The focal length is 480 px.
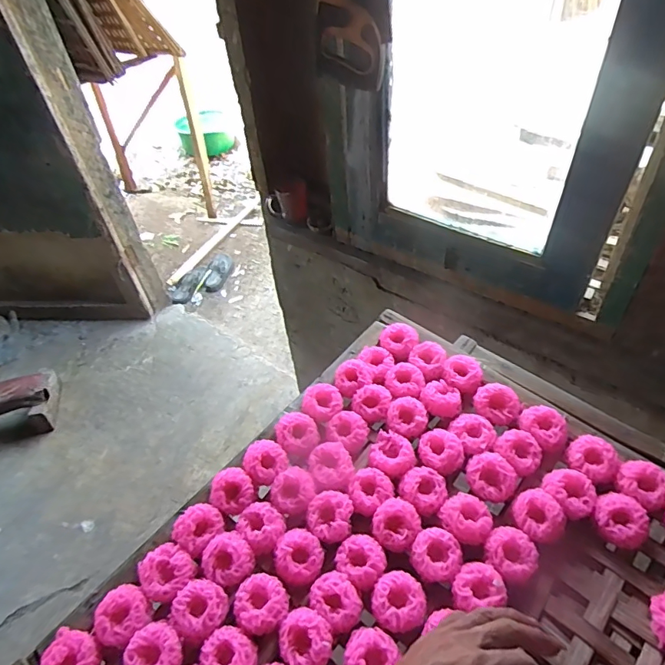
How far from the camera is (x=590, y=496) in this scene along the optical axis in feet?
1.708

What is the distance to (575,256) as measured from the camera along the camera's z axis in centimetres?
75.4

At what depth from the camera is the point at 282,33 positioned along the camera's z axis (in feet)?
2.747

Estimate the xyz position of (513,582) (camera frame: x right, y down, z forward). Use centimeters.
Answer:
(18.2, 25.1, 48.4)

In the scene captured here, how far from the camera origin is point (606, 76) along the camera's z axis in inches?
23.13

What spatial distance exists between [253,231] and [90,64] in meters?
1.049

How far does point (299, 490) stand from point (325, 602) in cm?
11.9

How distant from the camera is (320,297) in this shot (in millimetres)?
1157

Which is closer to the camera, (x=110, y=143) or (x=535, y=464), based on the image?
(x=535, y=464)

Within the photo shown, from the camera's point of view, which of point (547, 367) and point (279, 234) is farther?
point (279, 234)

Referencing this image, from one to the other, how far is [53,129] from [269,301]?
0.987 m

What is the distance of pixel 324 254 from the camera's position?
107.1 centimetres

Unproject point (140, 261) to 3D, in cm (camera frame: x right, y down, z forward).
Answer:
(-75.2, -27.9, 189.5)

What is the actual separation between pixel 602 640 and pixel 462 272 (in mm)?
595

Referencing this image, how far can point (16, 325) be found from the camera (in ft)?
7.045

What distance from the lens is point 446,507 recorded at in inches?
20.71

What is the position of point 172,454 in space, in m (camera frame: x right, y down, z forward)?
(-0.552, 0.423, 1.665)

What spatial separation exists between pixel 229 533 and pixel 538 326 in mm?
635

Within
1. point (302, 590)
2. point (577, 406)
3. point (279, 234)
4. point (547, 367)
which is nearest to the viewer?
point (302, 590)

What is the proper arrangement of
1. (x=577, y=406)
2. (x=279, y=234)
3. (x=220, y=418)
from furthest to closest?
(x=220, y=418), (x=279, y=234), (x=577, y=406)

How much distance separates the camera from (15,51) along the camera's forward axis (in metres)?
1.219

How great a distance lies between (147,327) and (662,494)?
6.313 ft
